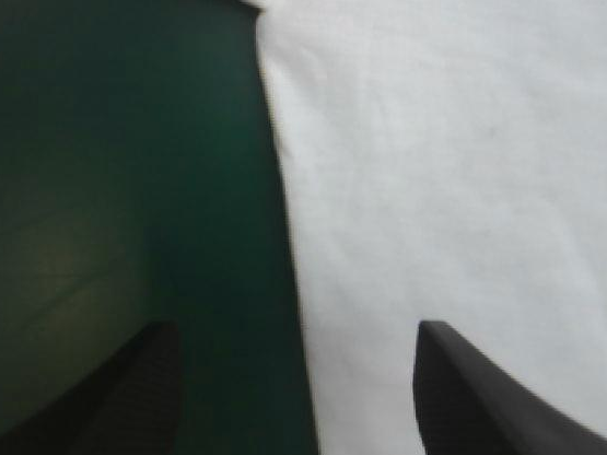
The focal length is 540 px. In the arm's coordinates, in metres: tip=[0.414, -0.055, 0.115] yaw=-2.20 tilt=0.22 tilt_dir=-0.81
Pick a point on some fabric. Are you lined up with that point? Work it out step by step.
Fabric: at (462, 124)
Going straight down, the gripper lands at: (296, 310)
Gap right in the picture ≈ 0.047 m
Gap up in the picture ≈ 0.051 m
Picture right, in the arm's axes = (cos(yaw), sin(yaw)) = (cos(-2.20), sin(-2.20)) = (-0.589, -0.808)
Picture up, in the arm's axes = (-sin(yaw), cos(yaw)) = (0.808, -0.589)
Move = gap right · picture right + gap up · picture up = 0.047 · (-0.589, -0.808) + 0.051 · (0.808, -0.589) = (0.014, -0.068) m
New position = tip + move = (0.414, -0.055) + (0.014, -0.068) = (0.428, -0.123) m
Length of the move = √(0.014² + (-0.068)²) = 0.069 m
Lined up (within 0.02 m)? 0.069 ≥ 0.02, so no
